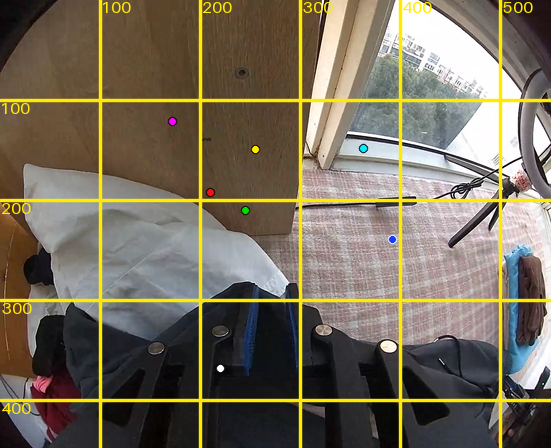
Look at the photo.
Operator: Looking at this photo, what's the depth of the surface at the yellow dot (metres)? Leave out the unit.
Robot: 0.149
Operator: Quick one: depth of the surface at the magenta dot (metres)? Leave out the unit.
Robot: 0.118
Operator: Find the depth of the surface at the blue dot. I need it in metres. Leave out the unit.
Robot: 0.262
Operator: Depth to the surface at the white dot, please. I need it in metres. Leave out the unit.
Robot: 0.057
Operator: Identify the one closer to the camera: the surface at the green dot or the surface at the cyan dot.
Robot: surface at the green dot
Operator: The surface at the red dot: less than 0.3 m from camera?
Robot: yep
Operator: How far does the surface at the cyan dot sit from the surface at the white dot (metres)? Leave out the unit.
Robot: 0.343
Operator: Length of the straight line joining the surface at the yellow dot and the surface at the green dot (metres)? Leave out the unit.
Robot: 0.071
